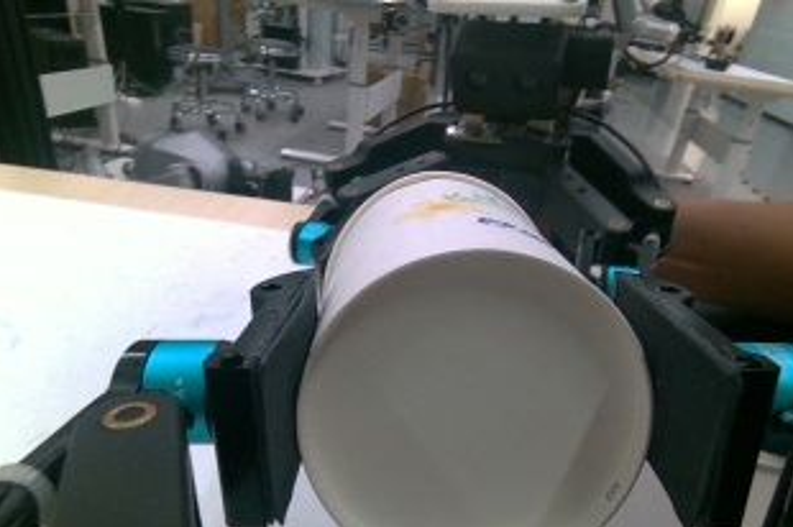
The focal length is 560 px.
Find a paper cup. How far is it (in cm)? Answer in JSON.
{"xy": [477, 400], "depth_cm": 8.2}
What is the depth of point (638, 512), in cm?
101.0
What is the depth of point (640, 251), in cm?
18.0
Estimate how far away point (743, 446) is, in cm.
7.3
